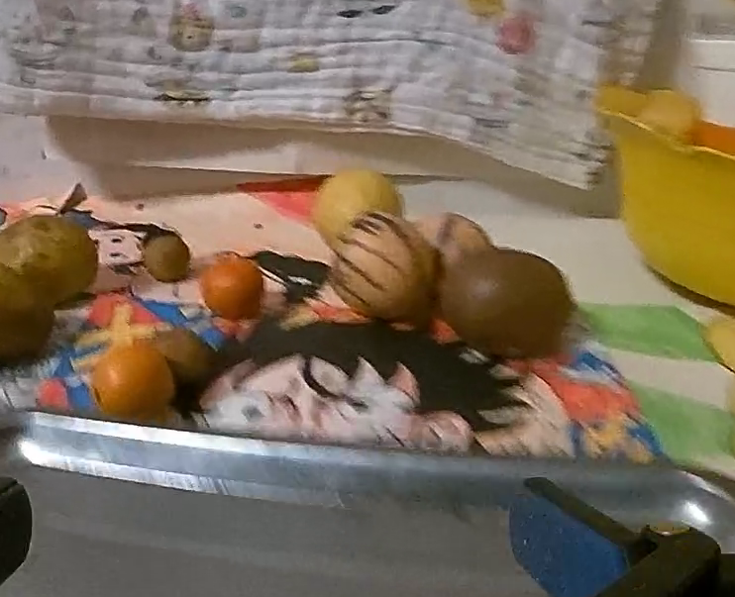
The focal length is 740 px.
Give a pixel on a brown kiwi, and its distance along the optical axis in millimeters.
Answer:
(505,300), 334 millimeters

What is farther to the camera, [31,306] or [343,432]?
[31,306]

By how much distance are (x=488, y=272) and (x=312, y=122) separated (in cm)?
20.0

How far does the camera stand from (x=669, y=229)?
1.286 ft

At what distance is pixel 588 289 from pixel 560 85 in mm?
142

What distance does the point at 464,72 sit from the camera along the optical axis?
465mm

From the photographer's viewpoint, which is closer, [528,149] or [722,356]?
[722,356]

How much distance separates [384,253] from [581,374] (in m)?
0.111

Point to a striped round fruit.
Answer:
(383, 265)

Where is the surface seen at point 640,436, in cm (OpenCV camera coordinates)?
(11.0, 5.4, 27.8)

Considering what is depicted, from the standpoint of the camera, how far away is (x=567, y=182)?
50.2cm

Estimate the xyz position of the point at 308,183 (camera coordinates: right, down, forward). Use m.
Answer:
(-0.041, -0.082, 0.525)

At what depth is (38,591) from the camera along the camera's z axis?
20.3 centimetres

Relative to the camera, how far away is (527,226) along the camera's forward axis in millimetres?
509

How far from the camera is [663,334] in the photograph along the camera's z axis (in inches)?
14.64

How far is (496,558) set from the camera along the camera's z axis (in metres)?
0.221

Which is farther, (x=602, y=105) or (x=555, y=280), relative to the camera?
(x=602, y=105)

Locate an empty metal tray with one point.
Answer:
(262, 475)

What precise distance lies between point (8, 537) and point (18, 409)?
19.2cm

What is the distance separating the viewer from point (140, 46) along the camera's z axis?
0.450 m
